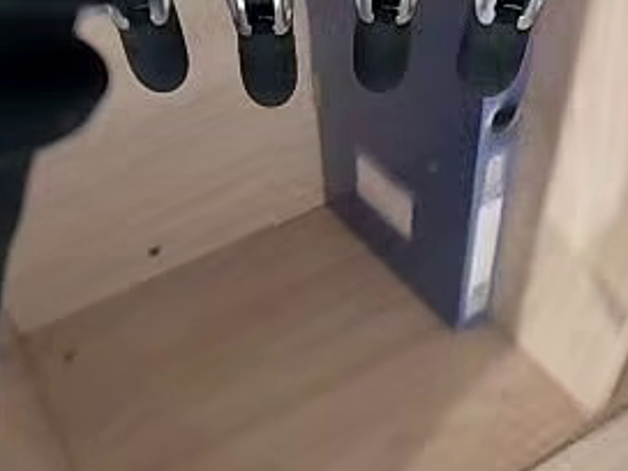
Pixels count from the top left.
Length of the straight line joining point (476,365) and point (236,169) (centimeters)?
That's roughly 26.0 centimeters.
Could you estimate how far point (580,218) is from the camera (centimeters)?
It's roughly 48.7 centimeters from the lens.
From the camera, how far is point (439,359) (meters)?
I'd say 0.612 meters.
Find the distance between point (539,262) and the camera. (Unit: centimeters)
The camera is 53.7 centimeters from point (539,262).
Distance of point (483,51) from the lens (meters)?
About 0.176 meters.
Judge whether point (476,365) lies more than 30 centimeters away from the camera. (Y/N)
Y
